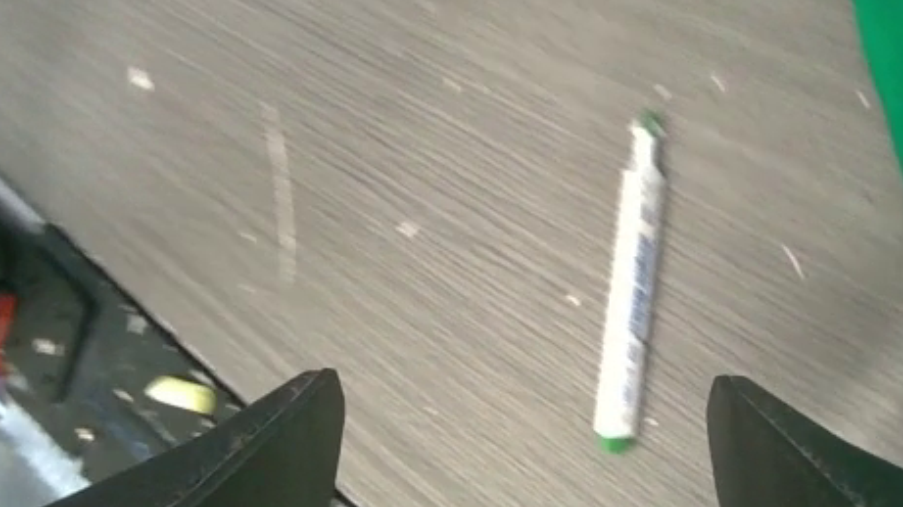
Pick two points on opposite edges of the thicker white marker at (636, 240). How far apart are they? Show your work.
Real size ≈ 11.2 cm
Edge pixels: (613, 451), (651, 112)
Size in the image = √((651 − 613)² + (451 − 112)²) = 341 px
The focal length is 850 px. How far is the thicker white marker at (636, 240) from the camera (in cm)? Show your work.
Depth = focal length × real size / size in the image = 850 × 11.2 / 341 = 27.9 cm
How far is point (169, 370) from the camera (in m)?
0.414
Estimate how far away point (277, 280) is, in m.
0.374
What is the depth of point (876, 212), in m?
0.242
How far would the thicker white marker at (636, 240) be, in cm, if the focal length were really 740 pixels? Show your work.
Depth = focal length × real size / size in the image = 740 × 11.2 / 341 = 24.3 cm
